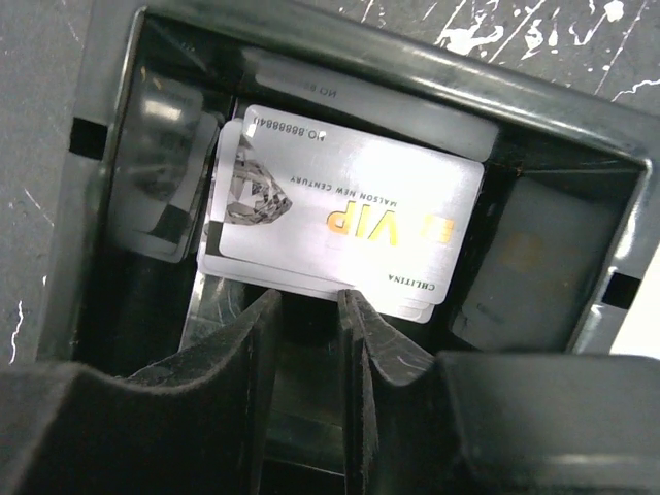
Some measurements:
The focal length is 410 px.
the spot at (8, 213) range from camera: 0.158 m
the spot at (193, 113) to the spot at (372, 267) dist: 0.079 m
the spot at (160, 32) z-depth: 0.077 m
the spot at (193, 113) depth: 0.116 m
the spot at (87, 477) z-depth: 0.036 m
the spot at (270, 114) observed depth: 0.138 m
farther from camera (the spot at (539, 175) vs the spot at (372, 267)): the spot at (372, 267)
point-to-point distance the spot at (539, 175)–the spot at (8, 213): 0.192 m
